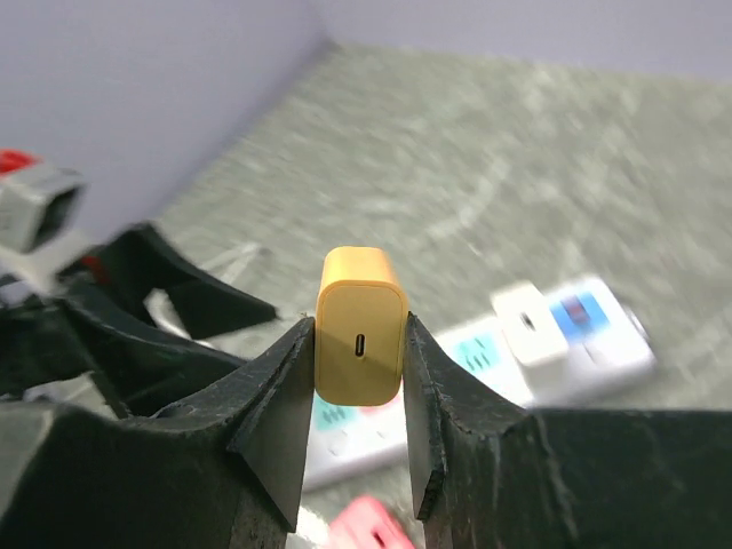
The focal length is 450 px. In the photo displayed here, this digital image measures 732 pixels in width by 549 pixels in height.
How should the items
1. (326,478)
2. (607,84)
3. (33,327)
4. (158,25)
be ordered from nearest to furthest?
(33,327) → (326,478) → (607,84) → (158,25)

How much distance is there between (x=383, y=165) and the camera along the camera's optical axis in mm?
579

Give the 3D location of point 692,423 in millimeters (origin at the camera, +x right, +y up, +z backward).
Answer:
(24, -11, -33)

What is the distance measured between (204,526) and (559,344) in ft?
0.836

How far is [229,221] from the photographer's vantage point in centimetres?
63.7

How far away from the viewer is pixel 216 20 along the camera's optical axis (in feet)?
2.379

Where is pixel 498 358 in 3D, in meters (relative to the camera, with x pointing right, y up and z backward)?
(0.095, -0.067, -0.346)

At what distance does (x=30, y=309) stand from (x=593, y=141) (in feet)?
1.685

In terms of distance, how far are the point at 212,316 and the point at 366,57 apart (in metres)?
0.582

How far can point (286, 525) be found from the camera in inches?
4.20

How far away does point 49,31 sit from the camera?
1.927 feet

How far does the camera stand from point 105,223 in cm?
72.1

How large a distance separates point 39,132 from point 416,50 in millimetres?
564

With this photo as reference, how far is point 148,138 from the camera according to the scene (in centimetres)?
71.9

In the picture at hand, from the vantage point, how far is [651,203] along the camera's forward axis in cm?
40.7

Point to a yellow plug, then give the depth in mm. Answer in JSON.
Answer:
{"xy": [359, 325], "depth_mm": 136}

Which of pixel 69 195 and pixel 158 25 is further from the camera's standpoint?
pixel 158 25

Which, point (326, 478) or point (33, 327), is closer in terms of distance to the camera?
point (33, 327)
